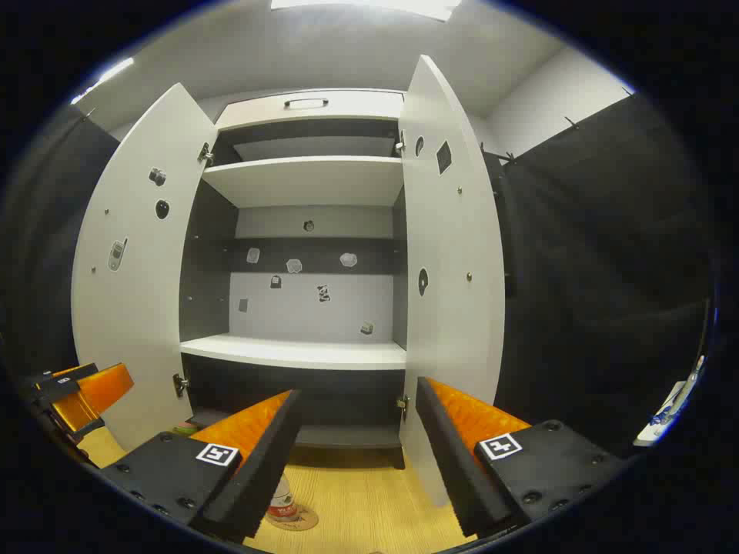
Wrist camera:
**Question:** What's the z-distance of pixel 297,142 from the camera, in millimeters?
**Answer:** around 586 mm

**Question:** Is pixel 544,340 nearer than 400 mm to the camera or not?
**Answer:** no

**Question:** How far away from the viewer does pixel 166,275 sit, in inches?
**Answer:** around 14.5 in

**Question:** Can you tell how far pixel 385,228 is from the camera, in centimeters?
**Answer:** around 76.8 cm

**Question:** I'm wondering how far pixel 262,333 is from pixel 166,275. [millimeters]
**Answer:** around 404 mm

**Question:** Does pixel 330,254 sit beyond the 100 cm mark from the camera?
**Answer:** no

